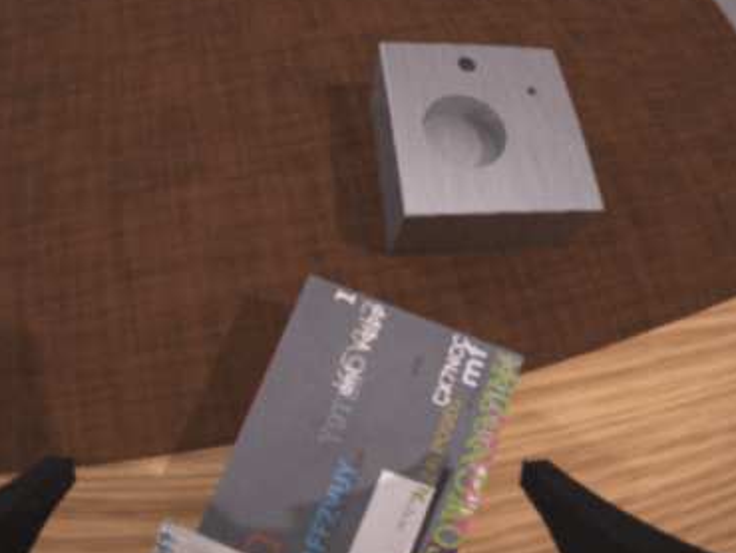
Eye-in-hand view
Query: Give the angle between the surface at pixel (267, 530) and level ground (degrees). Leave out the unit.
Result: 0
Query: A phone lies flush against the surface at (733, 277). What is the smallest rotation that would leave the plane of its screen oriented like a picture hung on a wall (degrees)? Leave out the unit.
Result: 90
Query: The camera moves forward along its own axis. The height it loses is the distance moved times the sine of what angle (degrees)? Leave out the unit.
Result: 70
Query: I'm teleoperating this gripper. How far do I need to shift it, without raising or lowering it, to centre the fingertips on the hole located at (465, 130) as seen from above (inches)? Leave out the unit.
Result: 5.1
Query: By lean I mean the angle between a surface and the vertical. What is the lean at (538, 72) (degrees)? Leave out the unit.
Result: 90
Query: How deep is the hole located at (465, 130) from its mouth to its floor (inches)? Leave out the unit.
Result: 0.5
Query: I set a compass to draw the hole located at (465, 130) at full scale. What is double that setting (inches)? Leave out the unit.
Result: 1.3
